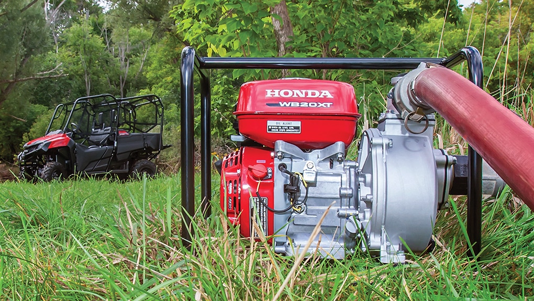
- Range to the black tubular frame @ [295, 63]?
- Approx. 39.7 inches.
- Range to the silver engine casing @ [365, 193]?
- Approx. 37.1 inches.
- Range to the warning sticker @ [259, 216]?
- Approx. 38.4 inches.
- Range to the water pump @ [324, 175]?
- Approx. 38.3 inches.
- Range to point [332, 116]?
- Approx. 37.5 inches.
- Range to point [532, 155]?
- Approx. 23.2 inches.
